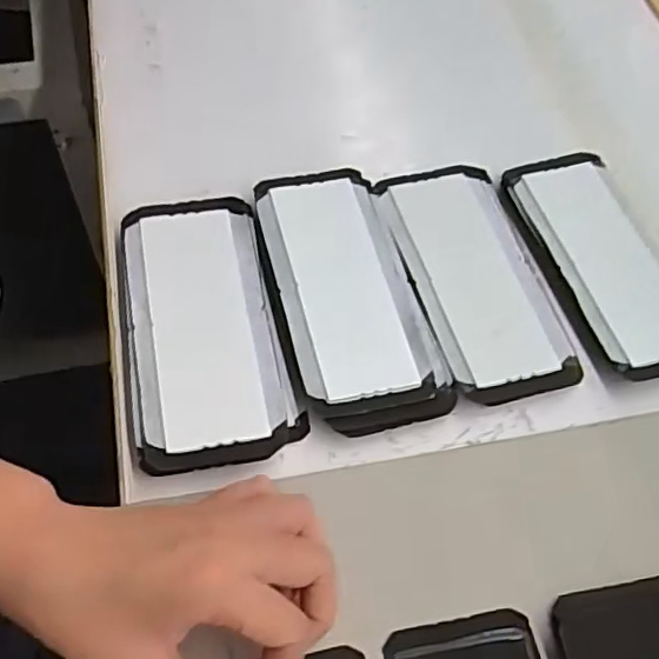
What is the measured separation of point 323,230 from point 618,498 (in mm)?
221

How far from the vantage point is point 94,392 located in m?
1.05

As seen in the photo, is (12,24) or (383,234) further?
(12,24)

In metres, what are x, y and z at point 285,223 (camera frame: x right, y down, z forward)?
(-0.027, -0.064, 0.427)

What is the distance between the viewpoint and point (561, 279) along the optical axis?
424 mm

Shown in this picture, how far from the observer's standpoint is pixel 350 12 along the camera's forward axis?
60.0cm

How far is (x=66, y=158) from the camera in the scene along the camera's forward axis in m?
0.72

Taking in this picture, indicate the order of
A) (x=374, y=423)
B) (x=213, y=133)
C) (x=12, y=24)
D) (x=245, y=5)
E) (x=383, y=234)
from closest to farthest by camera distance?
1. (x=374, y=423)
2. (x=383, y=234)
3. (x=245, y=5)
4. (x=213, y=133)
5. (x=12, y=24)

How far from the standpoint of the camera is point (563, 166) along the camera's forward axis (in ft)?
1.52

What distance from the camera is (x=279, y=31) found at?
0.60m

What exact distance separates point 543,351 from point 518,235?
0.287 feet

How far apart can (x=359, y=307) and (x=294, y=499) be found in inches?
4.53

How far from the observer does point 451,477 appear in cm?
37.3

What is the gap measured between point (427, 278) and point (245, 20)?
0.31 m

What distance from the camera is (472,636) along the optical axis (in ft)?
1.08

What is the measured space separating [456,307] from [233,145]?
32.0cm

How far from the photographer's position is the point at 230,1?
57.2 centimetres

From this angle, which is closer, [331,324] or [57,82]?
[331,324]

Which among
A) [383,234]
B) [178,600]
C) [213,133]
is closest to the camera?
[178,600]

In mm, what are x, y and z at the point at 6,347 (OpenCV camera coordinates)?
(-467, 26, 1021)

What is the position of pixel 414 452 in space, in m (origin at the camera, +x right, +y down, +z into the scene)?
(0.045, 0.065, 0.373)

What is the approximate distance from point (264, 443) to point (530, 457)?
142mm

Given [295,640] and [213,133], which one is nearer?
[295,640]
